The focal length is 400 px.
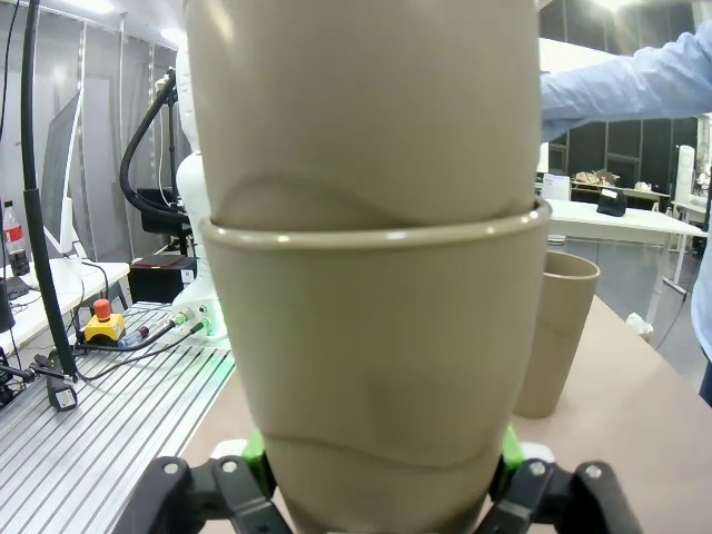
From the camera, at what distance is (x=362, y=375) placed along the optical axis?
67mm

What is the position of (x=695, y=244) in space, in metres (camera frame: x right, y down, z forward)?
(5.406, -0.580, 4.662)

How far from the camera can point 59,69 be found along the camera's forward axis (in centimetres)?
231.8

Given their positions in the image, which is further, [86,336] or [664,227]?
[664,227]

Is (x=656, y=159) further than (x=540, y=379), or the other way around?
(x=656, y=159)

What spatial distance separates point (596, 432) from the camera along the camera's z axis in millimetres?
341

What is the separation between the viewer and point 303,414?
74 millimetres

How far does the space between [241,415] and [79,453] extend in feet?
1.100

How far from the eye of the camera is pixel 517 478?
0.282ft

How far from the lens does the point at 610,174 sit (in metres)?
5.152

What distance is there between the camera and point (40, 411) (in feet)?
1.734

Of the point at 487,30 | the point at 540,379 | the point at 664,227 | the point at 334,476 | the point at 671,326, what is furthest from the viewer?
the point at 671,326

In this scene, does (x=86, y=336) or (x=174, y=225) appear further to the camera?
(x=174, y=225)

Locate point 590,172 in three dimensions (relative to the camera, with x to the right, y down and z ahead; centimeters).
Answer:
(365.0, -167.9, 531.7)

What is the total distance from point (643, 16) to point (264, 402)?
7.639m

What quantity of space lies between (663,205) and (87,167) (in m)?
7.866

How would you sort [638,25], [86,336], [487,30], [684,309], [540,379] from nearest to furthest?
[487,30] < [540,379] < [86,336] < [684,309] < [638,25]

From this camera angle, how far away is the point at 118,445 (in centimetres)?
49.4

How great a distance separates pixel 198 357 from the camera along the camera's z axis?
75.3cm

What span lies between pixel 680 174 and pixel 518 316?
7.542m

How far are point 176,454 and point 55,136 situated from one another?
0.951 m

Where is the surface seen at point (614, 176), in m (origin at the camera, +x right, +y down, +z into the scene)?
(4.037, -1.629, 5.161)

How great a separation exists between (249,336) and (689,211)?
477.4cm
